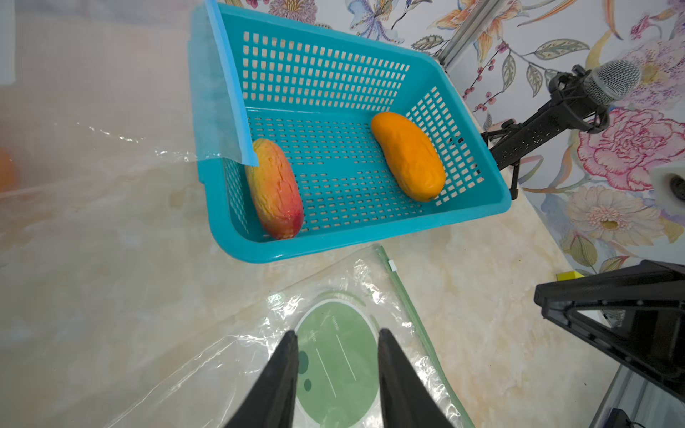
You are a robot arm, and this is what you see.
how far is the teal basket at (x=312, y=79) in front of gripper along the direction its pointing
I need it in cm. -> about 31.4 centimeters
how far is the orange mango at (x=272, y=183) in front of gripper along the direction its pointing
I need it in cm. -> about 16.2 centimeters
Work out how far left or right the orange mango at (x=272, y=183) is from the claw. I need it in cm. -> left: 6.7 centimeters
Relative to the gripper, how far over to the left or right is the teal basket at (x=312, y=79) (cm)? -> left: 3.7 centimeters
